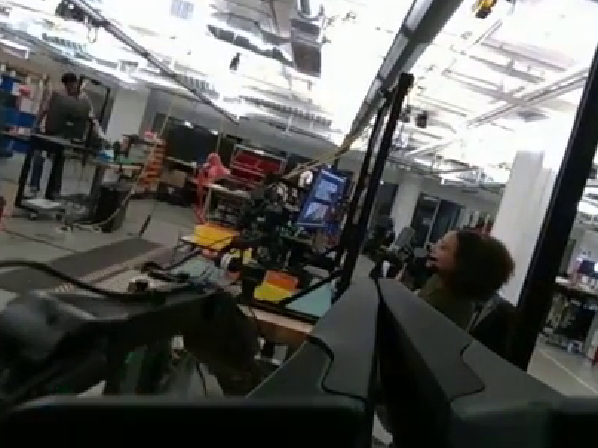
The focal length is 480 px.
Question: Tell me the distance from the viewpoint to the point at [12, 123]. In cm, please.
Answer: 566.7 cm

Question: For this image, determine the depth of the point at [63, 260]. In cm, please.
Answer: 460.5 cm

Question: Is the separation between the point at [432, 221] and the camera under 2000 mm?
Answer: no

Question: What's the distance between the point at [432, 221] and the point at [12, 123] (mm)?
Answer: 4926 mm

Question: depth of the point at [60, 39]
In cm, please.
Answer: 574.3 cm

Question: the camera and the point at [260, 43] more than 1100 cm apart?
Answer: no

